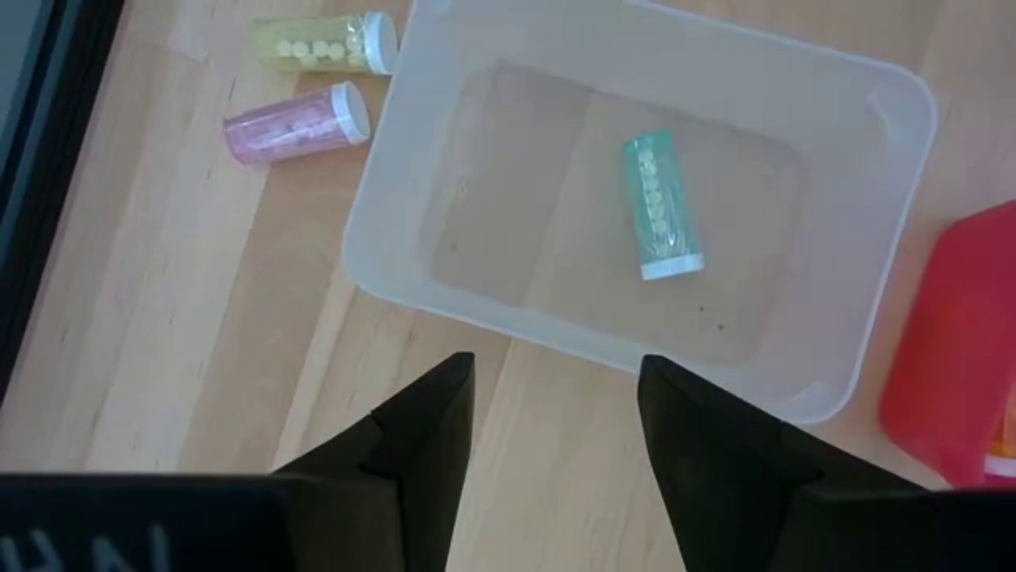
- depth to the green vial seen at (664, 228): 0.220 m
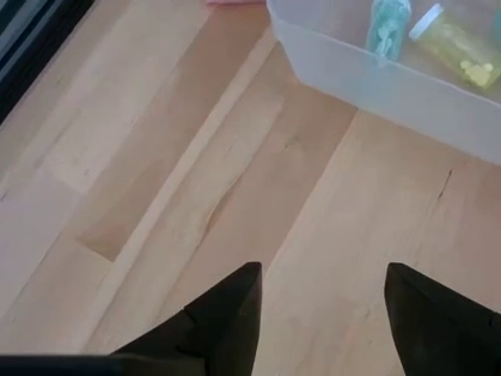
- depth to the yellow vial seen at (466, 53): 0.267 m
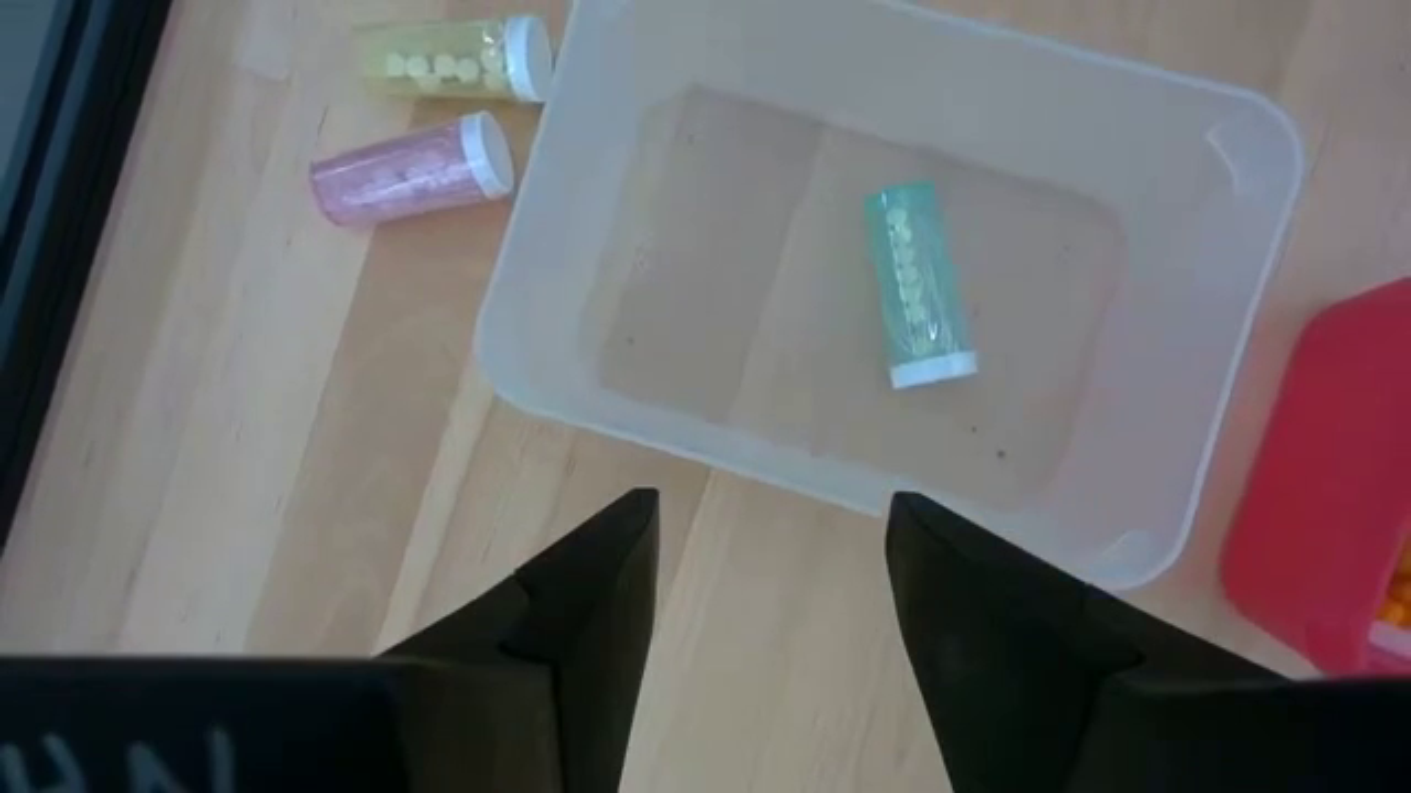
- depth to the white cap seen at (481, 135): 0.232 m
